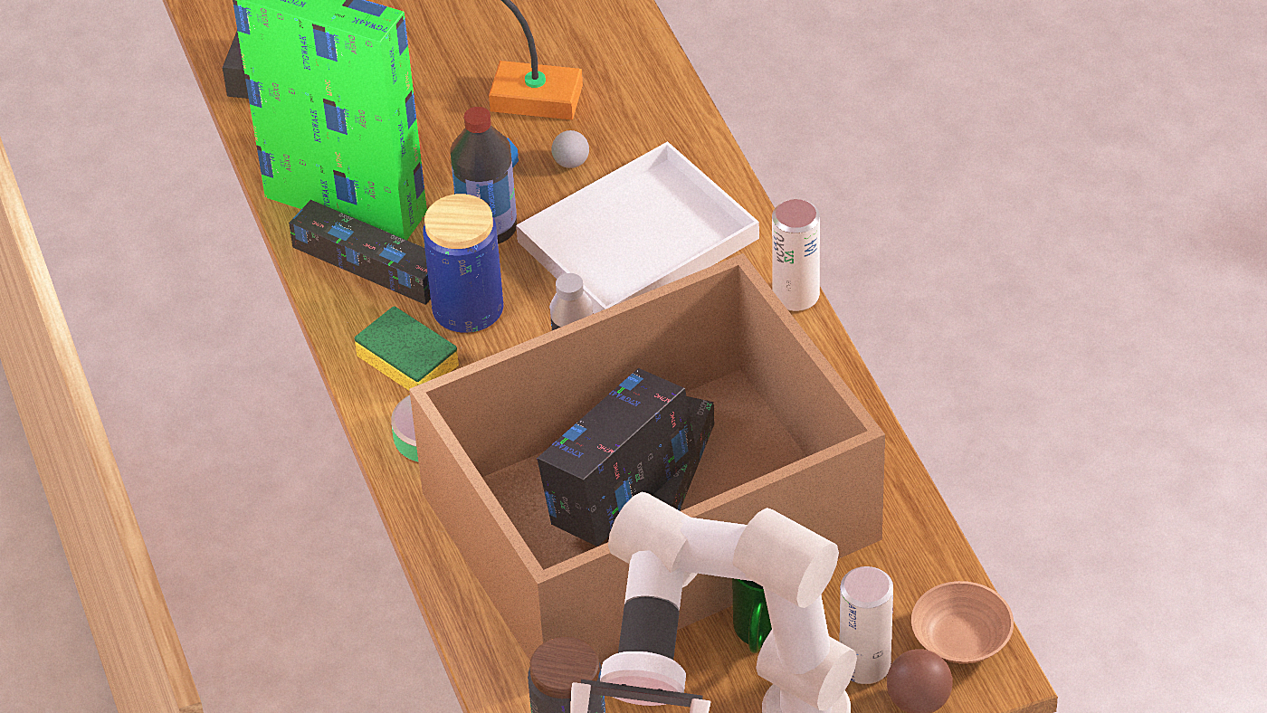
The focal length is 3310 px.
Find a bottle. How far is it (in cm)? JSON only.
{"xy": [485, 168], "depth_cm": 375.4}
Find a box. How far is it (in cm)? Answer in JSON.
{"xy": [334, 108], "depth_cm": 373.6}
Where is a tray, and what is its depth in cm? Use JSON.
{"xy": [639, 228], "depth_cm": 385.0}
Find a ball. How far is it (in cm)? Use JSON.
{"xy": [570, 149], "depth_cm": 389.4}
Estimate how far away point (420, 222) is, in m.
3.875
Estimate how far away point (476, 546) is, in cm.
345.6
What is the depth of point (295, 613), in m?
4.348
